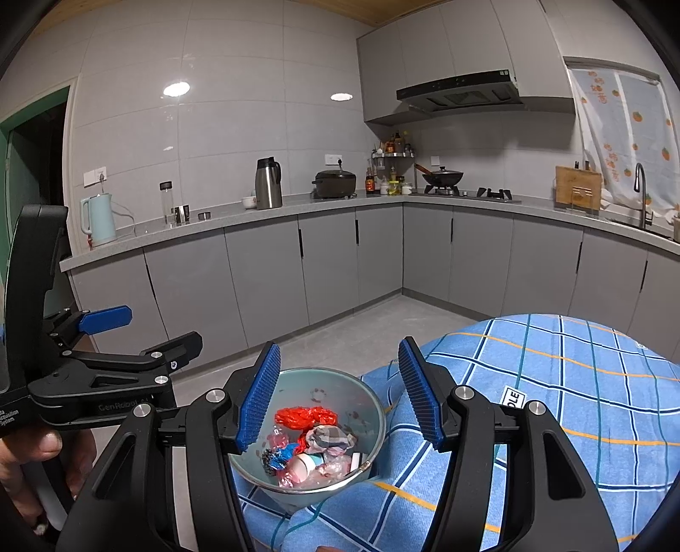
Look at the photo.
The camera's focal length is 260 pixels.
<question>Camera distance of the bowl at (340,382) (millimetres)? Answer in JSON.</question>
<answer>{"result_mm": 387}</answer>
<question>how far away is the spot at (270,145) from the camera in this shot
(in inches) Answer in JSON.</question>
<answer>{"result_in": 65.1}</answer>
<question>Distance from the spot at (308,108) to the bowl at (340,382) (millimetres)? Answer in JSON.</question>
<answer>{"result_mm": 2010}</answer>
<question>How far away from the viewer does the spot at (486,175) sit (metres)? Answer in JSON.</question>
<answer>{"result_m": 1.666}</answer>
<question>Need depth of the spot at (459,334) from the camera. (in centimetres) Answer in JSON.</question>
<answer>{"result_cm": 42.2}</answer>
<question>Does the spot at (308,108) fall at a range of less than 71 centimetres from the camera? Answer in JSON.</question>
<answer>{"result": false}</answer>
